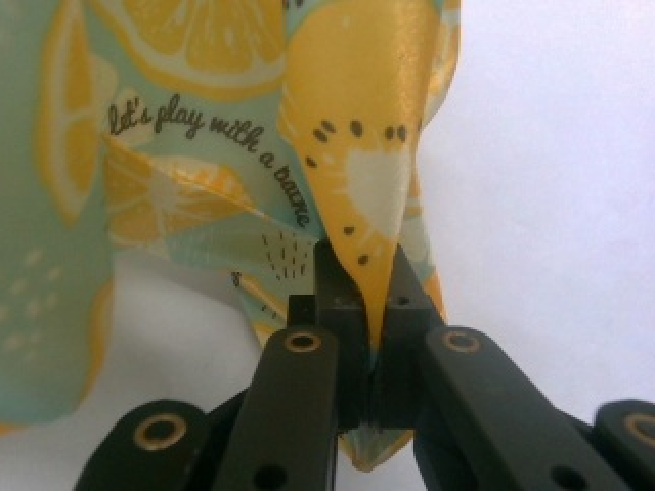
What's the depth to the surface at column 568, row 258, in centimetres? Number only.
15.2
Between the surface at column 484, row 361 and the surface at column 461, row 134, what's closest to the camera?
surface at column 484, row 361
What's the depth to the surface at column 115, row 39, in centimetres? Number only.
11.0
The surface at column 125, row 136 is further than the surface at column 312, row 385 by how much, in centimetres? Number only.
6.6
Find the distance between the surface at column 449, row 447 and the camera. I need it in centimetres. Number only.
6.6
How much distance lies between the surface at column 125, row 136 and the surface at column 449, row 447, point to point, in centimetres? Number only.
11.7
